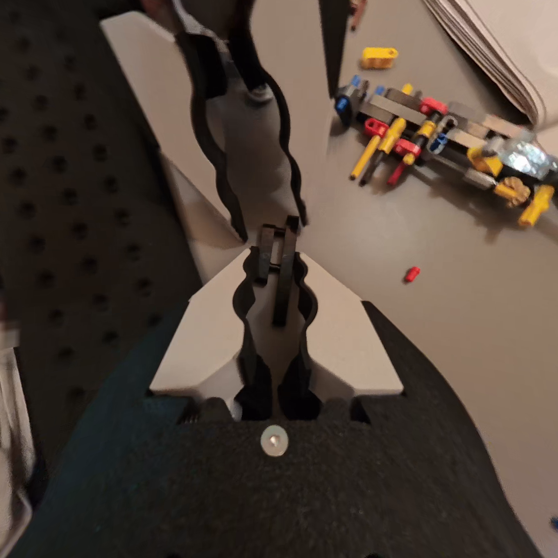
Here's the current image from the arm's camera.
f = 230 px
Straight-line distance, the black perforated board seen at 75,151 to point 492,7: 31 cm.
The depth of point 121,126 is 14 cm.
Depth-wise, of point 84,37 and the black perforated board seen at 75,151, the nearer is point 84,37.
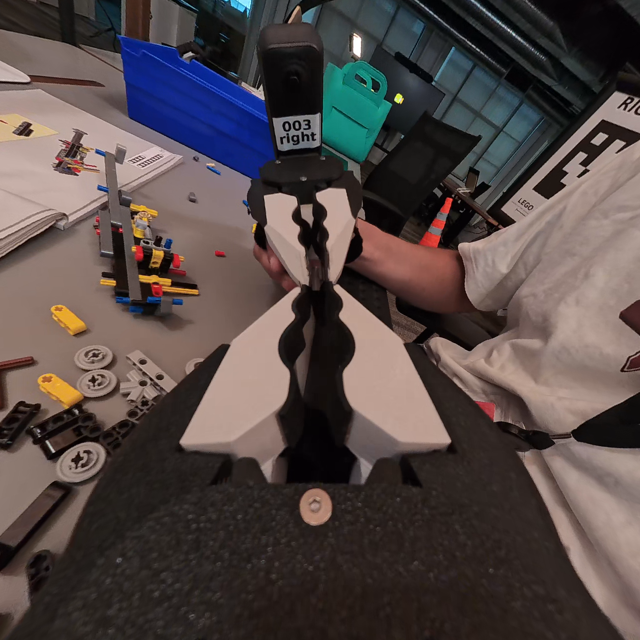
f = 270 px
Straight-line distance, the grey table seen at 221,311 to the white T-shirt seen at 554,311: 34 cm.
The depth of the white T-shirt seen at 554,311 is 28 cm.
Depth-wise, of the partly built model seen at 138,249 and the grey table seen at 221,311, the nearer is the partly built model.
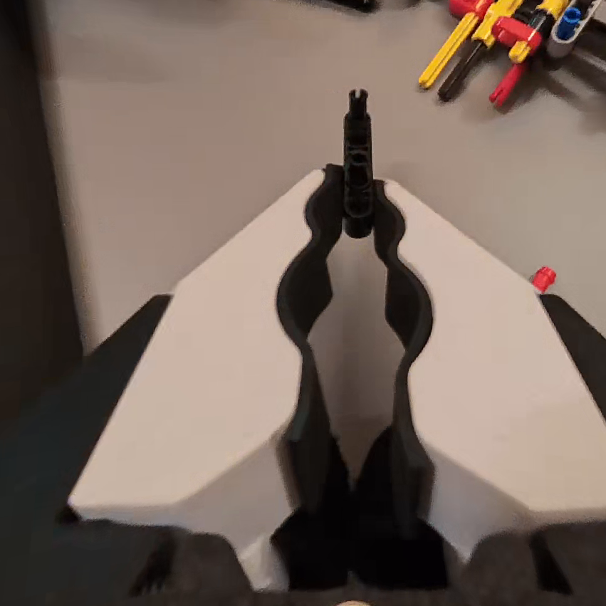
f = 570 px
Straight-line distance, the black pin seen at 358,152 to the part-built lego assembly seen at 605,34: 11 cm.
The depth of point 371,200 is 14 cm.
Depth-wise, of the part-built lego assembly seen at 605,34 and the black pin seen at 358,152, the nearer is the black pin.
